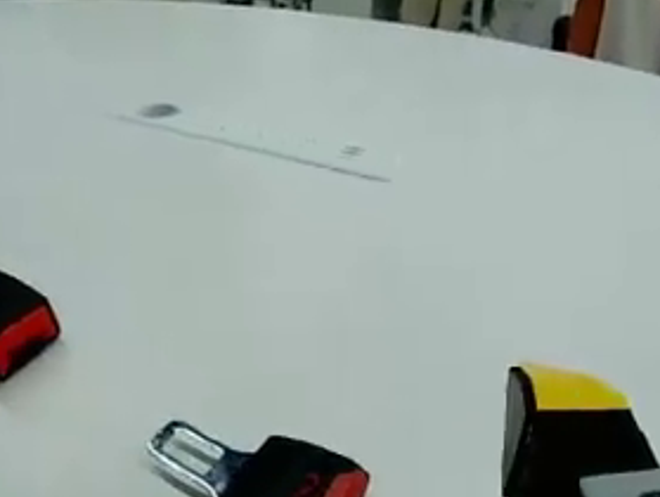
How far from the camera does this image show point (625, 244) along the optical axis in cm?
36.4

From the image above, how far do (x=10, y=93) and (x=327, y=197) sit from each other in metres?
0.461

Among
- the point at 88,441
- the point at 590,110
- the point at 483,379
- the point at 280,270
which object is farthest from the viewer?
the point at 590,110

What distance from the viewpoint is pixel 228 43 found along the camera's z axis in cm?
75.4

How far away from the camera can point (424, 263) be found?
33.5 cm

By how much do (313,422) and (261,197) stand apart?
0.669 ft

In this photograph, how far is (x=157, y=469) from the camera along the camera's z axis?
7.76 inches

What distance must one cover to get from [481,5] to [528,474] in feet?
10.516

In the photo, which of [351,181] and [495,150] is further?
[495,150]

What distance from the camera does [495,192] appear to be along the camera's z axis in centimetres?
41.7

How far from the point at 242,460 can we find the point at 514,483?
0.140 m

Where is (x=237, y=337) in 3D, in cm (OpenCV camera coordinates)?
(-4.9, 4.9, 26.8)

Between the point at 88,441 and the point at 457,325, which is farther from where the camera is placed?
the point at 457,325

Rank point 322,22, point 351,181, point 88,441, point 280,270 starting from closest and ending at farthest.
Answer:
point 88,441
point 280,270
point 351,181
point 322,22

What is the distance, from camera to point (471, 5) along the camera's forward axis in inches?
101.04

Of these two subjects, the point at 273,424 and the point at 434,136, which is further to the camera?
the point at 434,136

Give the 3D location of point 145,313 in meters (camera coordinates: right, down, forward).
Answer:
(-0.103, 0.040, 0.272)

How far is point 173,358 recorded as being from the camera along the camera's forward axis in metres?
0.250

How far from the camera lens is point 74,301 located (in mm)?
271

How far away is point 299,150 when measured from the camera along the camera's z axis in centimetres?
45.7

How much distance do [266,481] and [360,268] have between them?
172mm

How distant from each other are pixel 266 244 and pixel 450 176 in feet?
0.622

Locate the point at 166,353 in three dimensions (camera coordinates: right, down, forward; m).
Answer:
(-0.083, 0.058, 0.252)
